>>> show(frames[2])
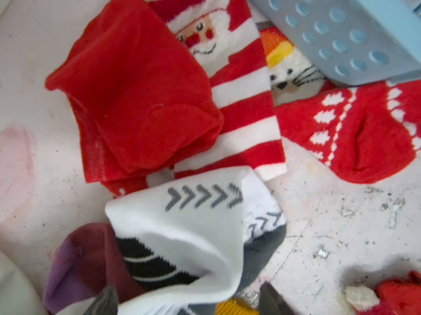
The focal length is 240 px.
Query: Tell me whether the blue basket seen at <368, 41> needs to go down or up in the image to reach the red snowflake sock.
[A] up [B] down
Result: [B]
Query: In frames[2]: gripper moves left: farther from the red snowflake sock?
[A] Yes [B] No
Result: [A]
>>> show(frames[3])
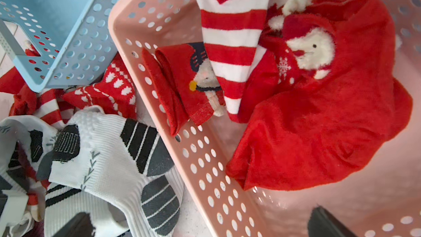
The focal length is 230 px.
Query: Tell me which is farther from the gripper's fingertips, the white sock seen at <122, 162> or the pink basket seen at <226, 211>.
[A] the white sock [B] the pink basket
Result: [A]
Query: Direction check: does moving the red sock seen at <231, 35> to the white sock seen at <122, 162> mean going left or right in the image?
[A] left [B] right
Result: [A]
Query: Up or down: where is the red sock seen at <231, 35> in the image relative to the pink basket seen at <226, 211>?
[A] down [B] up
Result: [B]
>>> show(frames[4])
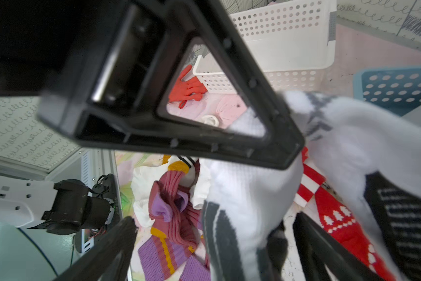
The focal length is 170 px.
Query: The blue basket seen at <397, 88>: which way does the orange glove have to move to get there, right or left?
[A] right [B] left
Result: [A]
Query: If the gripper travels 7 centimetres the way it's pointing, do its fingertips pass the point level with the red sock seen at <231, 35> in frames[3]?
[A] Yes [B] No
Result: [B]
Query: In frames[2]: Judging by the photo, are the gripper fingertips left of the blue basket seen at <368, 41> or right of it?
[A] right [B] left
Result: [B]
